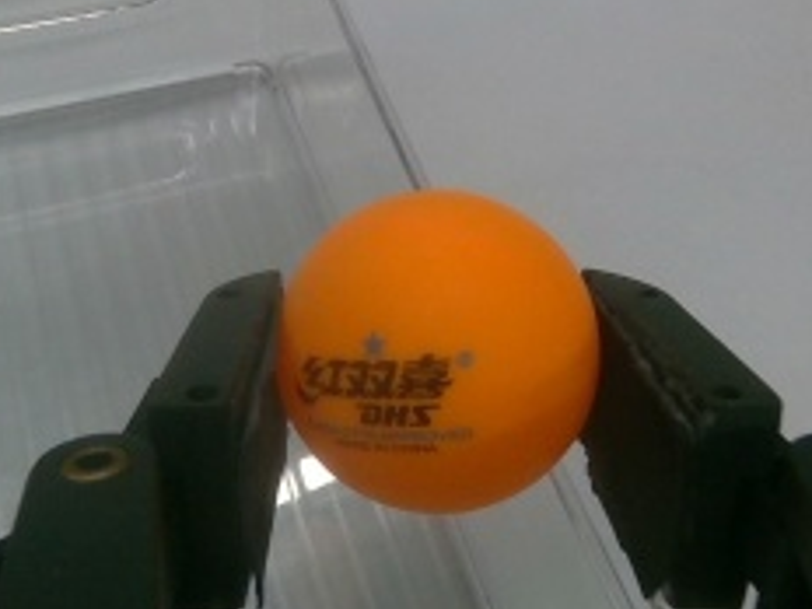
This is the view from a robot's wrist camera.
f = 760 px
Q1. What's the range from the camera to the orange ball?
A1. 2.8 inches or so.

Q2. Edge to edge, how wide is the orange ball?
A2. 1.3 inches wide.

